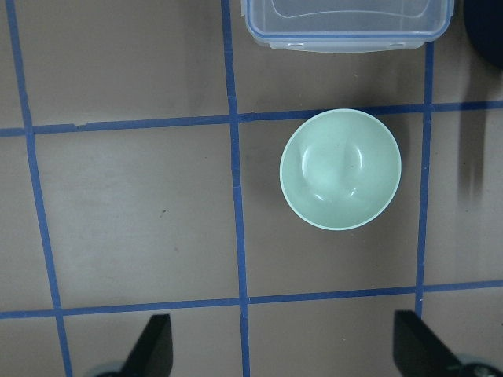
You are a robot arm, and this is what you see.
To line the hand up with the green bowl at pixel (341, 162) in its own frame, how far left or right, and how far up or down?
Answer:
right by 9.7 cm and up by 6.3 cm
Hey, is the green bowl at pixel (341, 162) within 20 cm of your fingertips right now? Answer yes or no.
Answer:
no
